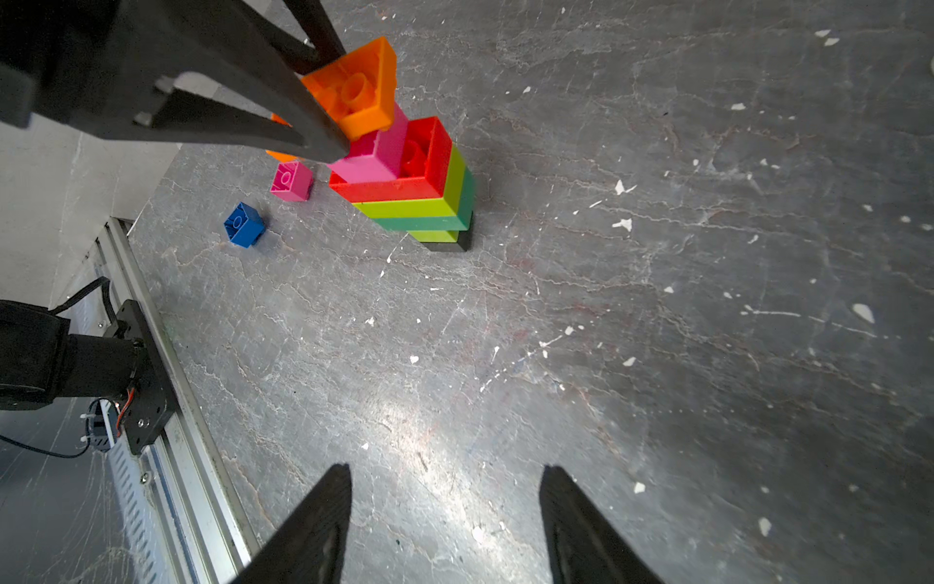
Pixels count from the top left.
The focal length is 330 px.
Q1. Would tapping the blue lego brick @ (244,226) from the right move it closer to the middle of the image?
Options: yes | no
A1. no

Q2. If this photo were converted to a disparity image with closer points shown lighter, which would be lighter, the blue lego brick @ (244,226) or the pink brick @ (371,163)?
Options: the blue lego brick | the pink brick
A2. the pink brick

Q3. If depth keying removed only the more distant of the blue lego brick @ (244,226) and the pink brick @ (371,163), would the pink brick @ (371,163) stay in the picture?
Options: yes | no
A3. yes

